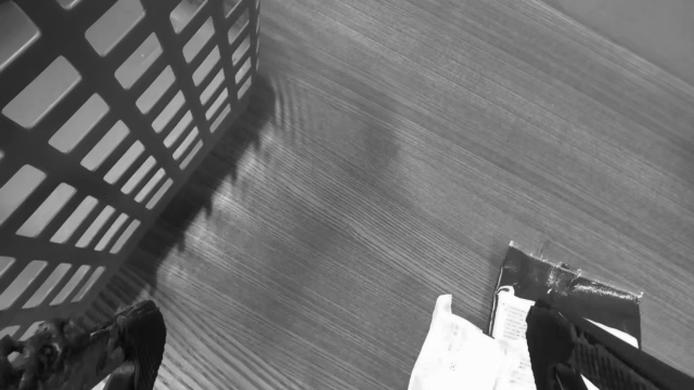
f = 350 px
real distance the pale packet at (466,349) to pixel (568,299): 0.107 m.
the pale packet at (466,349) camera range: 0.293 m.
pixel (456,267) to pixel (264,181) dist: 0.188 m.
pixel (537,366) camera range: 0.087 m.
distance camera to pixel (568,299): 0.313 m.
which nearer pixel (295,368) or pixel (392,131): Pixel (295,368).
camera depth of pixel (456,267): 0.313 m.
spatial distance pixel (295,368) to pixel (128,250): 0.155 m.
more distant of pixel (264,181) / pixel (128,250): Pixel (264,181).
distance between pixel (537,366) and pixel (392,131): 0.281 m.
